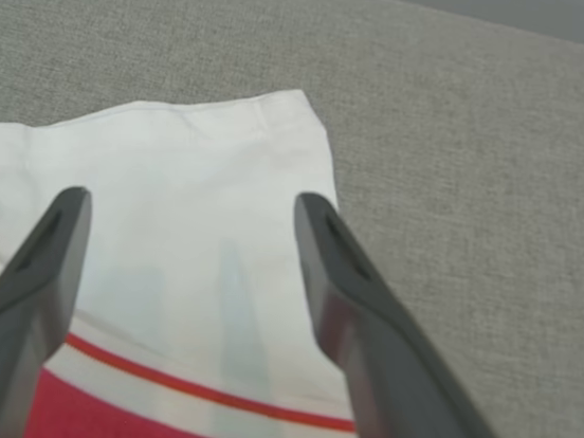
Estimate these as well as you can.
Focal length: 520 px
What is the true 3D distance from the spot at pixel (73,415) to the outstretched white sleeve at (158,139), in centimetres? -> 9.9 cm
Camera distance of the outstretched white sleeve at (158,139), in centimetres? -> 18.9 cm
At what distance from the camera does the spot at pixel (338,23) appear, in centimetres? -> 23.8 cm
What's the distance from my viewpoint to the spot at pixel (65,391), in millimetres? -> 157 mm
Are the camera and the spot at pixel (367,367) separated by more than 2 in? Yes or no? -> yes
